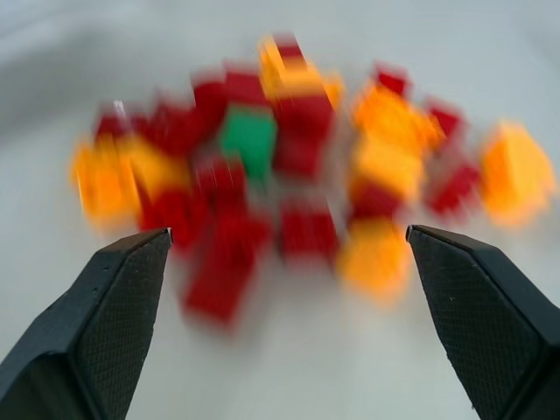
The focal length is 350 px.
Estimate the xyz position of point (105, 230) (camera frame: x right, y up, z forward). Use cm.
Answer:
(-10.1, -1.2, 20.3)

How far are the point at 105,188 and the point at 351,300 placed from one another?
0.495 feet

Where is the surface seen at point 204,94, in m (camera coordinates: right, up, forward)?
(-0.047, 0.077, 0.229)

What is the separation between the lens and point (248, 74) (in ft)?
0.844

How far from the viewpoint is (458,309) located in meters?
0.077

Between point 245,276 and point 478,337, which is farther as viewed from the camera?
point 245,276

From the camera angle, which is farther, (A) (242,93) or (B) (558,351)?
(A) (242,93)

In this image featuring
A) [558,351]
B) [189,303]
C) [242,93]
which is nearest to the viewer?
[558,351]

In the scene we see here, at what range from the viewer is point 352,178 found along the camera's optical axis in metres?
0.218

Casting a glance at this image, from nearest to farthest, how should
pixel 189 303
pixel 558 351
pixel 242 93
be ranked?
pixel 558 351, pixel 189 303, pixel 242 93

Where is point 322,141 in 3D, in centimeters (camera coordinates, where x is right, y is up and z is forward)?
(3.2, 4.6, 23.4)

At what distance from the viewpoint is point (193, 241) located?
184mm

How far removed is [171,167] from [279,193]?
0.069m

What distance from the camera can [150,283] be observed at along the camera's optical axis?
0.280 ft

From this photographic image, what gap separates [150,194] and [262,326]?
0.310ft

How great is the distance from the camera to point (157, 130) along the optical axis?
206mm

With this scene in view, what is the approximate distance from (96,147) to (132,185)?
4.3 cm

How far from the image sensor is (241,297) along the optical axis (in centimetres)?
17.0

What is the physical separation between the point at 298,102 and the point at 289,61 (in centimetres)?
4.8

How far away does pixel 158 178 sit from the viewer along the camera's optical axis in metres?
0.195

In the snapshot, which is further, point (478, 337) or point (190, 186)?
point (190, 186)

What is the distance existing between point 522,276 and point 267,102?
7.59 inches

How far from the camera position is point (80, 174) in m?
0.197
